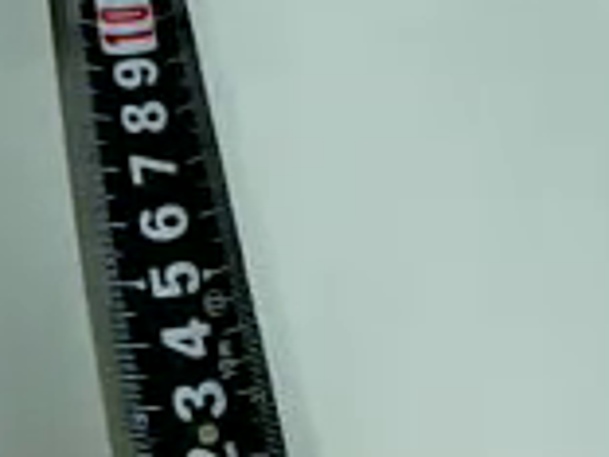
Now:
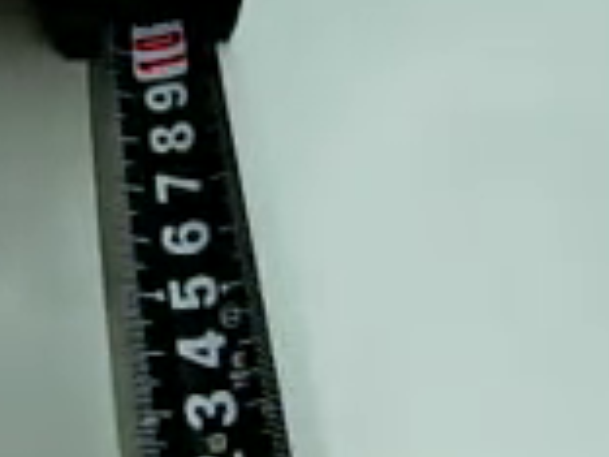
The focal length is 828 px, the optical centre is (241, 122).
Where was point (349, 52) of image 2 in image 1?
out of view
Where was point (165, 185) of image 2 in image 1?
out of view
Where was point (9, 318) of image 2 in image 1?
out of view
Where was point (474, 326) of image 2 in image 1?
[393, 62]
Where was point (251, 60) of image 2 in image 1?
out of view
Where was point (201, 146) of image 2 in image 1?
out of view
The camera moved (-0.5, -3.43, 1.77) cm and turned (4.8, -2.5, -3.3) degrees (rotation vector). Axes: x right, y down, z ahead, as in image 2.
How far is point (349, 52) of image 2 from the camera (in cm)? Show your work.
Match in image 1: out of view, so can't triangulate
Estimated depth ≈ 17.9 cm
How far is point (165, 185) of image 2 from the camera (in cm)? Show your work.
Match in image 1: out of view, so can't triangulate
Estimated depth ≈ 14.8 cm
